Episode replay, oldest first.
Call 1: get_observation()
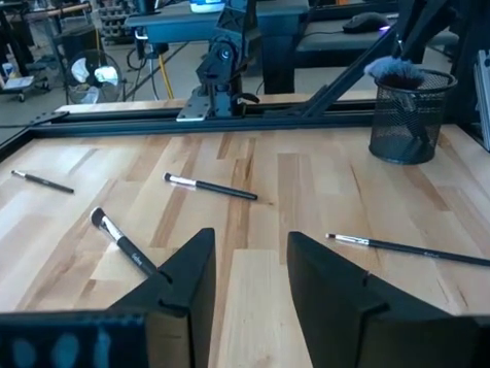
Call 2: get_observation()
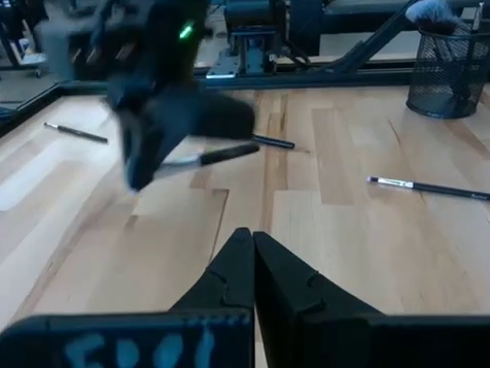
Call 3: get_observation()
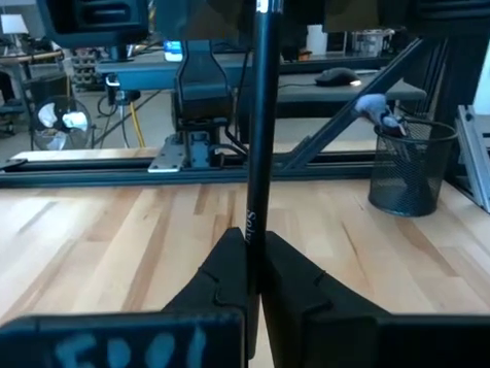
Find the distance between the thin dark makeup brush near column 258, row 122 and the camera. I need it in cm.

8.3

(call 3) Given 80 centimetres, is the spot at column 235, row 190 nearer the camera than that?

Yes.

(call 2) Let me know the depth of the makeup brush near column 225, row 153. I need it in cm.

37.7

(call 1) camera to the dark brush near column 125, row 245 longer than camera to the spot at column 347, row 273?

Yes.

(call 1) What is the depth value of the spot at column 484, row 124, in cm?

46.2

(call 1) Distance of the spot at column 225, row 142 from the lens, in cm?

53.1

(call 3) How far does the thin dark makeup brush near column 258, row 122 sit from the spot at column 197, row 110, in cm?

38.6

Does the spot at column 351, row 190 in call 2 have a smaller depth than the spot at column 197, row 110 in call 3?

Yes.

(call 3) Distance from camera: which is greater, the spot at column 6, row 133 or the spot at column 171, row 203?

spot at column 6, row 133

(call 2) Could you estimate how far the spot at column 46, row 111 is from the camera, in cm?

53.9

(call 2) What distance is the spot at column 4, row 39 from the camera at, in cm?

347.5

